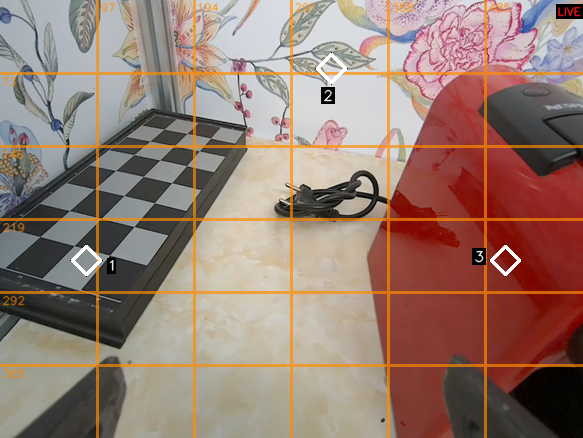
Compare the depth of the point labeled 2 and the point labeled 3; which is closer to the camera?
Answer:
The point labeled 3.
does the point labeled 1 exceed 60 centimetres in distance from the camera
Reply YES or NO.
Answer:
NO.
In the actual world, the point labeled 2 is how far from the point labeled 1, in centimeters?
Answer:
Roughly 39.3 centimetres.
